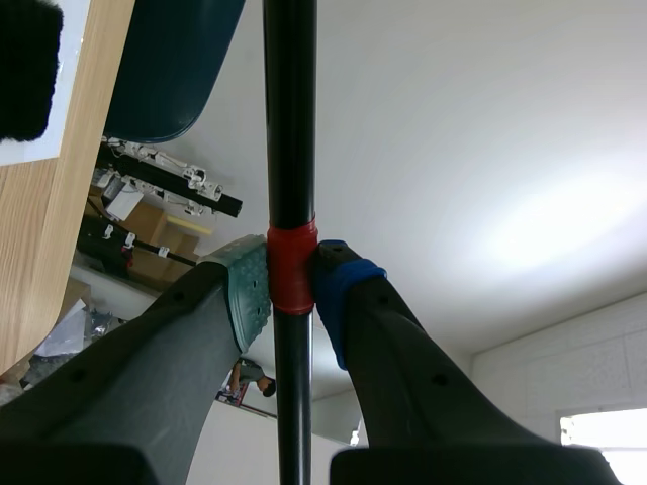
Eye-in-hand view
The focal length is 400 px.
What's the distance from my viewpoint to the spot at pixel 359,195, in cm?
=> 169 cm
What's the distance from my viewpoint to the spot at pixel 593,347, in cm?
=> 180 cm
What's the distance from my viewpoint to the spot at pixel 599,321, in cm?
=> 183 cm
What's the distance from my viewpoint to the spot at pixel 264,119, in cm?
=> 149 cm
